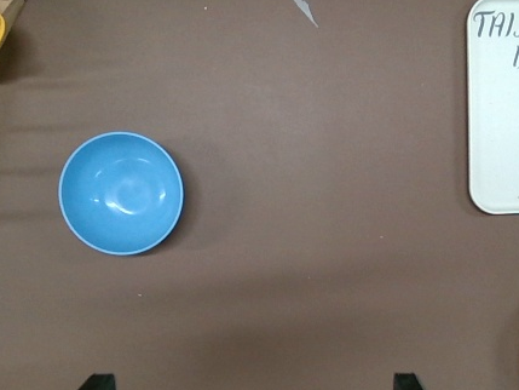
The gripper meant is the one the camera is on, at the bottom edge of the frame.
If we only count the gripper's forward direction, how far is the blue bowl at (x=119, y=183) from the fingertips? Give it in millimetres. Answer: 386 mm
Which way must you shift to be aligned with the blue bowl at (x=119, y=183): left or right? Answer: left
